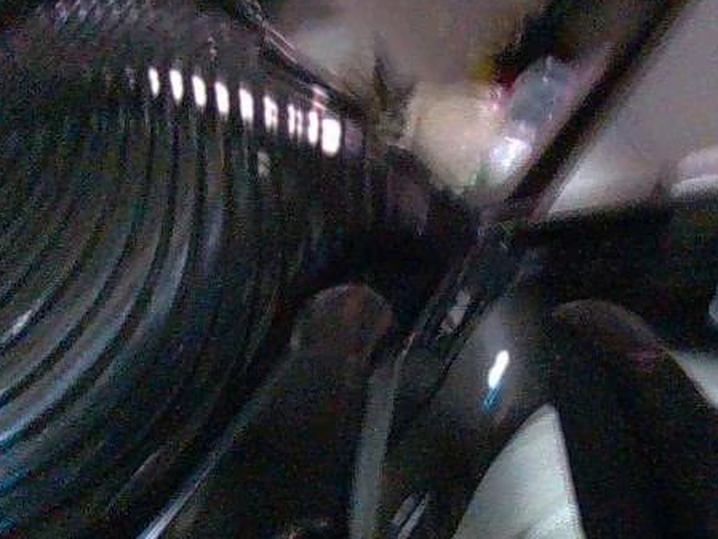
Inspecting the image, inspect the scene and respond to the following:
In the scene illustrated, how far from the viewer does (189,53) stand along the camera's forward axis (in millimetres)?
458

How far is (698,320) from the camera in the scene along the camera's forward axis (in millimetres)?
376

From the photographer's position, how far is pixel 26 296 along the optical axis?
0.454 meters

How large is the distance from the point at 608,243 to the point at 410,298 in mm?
140

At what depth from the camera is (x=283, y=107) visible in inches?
17.53

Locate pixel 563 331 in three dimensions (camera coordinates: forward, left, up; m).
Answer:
(0.093, -0.030, -0.009)

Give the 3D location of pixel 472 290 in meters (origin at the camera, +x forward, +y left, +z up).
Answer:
(0.418, -0.075, -0.014)

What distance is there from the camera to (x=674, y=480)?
62 mm

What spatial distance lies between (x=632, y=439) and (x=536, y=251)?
38.5cm

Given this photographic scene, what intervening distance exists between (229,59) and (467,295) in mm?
234

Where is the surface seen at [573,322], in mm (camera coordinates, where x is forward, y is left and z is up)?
(91, -31, -8)

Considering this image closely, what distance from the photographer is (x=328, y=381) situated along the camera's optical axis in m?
0.077

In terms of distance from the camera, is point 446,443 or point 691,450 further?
point 446,443

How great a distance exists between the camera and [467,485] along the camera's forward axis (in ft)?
1.446

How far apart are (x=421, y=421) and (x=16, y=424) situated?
9.82 inches

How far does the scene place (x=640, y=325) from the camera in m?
0.086

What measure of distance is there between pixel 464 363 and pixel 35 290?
0.963 feet

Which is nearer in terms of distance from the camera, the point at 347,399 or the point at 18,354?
the point at 347,399

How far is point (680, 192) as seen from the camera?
0.371m

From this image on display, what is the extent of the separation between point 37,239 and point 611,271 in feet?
1.302
